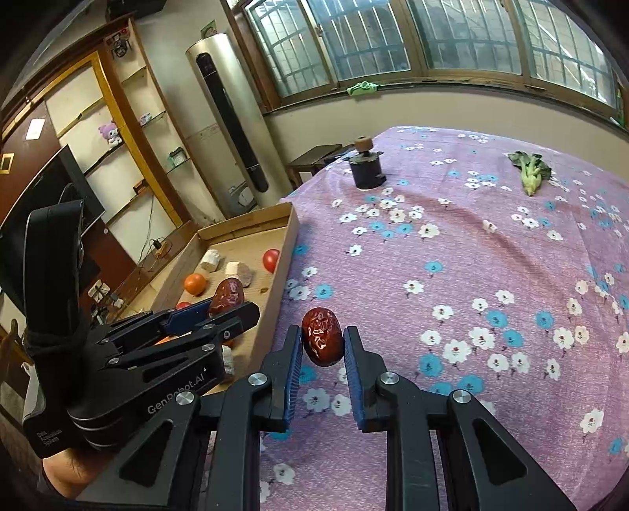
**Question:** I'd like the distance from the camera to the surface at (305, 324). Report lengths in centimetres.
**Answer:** 12.1 cm

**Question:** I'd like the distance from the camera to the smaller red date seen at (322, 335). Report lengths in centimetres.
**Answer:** 11.2 cm

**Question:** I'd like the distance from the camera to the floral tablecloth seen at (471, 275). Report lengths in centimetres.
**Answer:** 22.6 cm

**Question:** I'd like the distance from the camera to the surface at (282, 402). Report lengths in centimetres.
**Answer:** 7.0 cm

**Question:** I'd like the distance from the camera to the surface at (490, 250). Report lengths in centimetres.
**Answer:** 23.9 cm

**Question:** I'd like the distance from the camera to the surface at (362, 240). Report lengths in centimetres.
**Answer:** 32.3 cm

